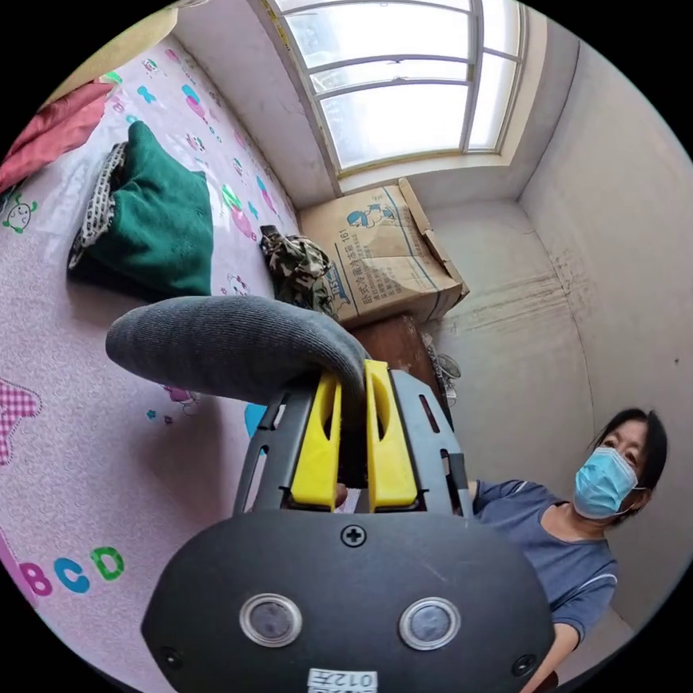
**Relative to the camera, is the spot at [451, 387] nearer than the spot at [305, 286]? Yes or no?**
No

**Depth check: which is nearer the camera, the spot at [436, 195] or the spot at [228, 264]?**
The spot at [228, 264]

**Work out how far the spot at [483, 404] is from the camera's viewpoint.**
Approximately 6.4 ft

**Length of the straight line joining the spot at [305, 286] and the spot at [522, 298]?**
Approximately 7.9 ft

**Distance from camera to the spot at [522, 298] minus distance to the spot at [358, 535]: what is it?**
Approximately 6.6 ft

